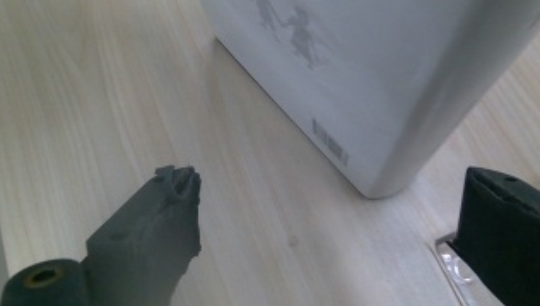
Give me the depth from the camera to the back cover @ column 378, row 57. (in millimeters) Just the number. 107
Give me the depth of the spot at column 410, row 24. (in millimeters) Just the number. 88
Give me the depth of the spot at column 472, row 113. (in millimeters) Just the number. 214
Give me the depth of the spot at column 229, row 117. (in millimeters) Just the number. 233
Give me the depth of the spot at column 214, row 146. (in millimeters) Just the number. 227
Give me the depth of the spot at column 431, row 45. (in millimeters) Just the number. 88
